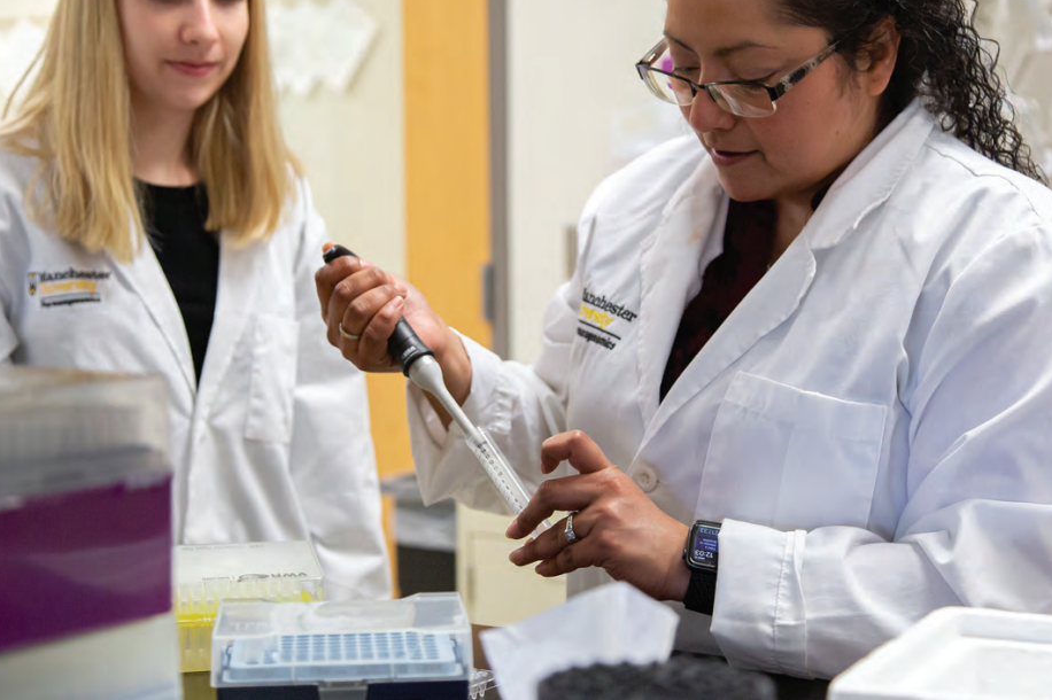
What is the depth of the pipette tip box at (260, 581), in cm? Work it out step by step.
Opposite edges: (174, 596), (324, 596)
Actual span: about 13.5 cm
Span in the image = 324 - 174 = 150 px
Focal length: about 1310 px
Distance = focal length * actual span / span in the image = 1310 * 13.5 / 150 = 117.9 cm
